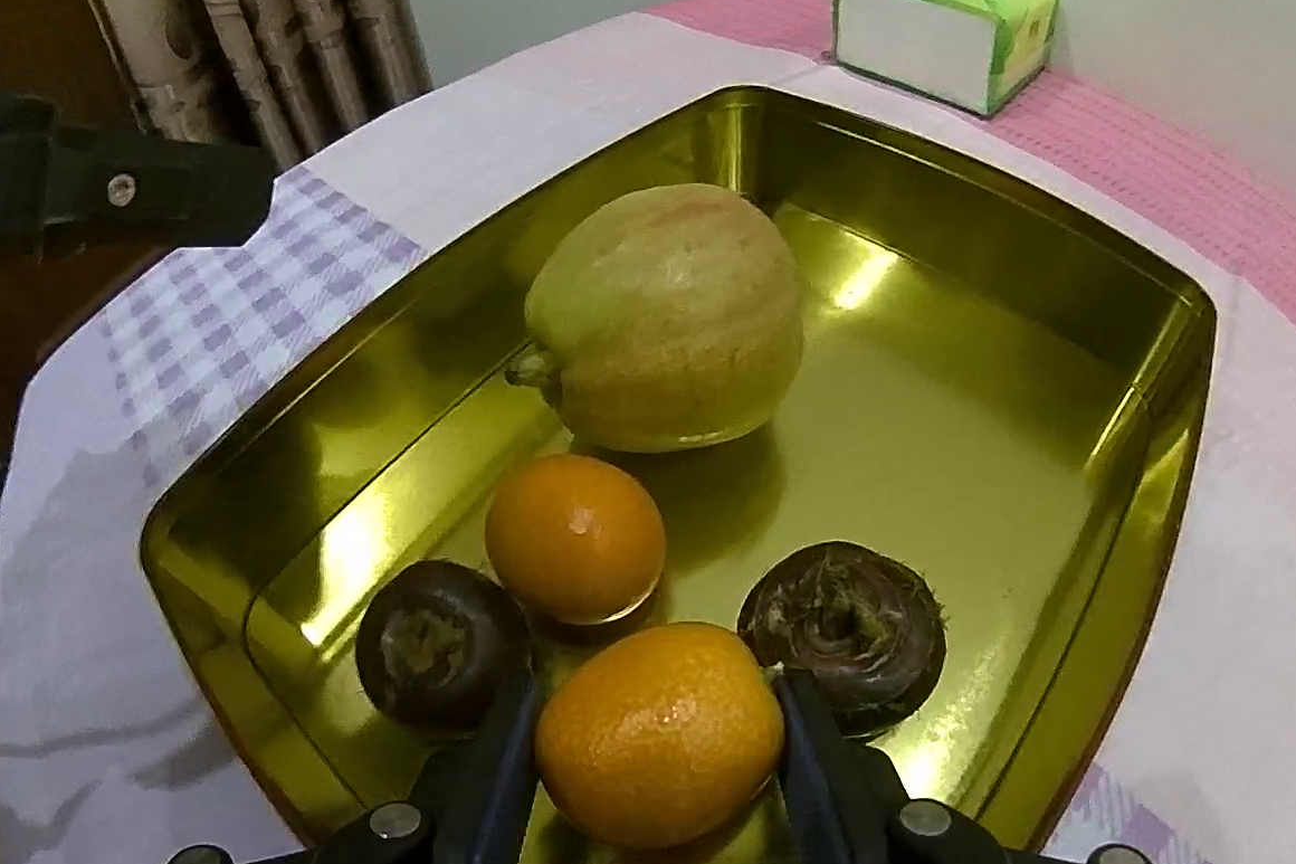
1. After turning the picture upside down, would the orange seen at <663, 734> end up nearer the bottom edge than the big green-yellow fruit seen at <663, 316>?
no
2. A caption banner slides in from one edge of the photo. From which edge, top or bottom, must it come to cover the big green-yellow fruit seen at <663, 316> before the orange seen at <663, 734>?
top
